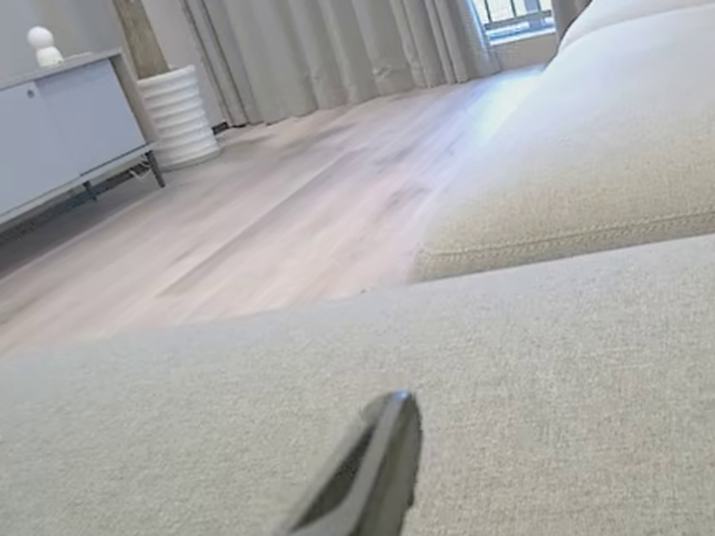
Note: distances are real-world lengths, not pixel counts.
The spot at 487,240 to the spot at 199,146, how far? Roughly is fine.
3.1 m
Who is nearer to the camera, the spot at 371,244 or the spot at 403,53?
The spot at 371,244
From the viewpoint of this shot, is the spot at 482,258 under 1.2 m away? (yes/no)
Yes
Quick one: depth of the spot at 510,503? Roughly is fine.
0.3 m
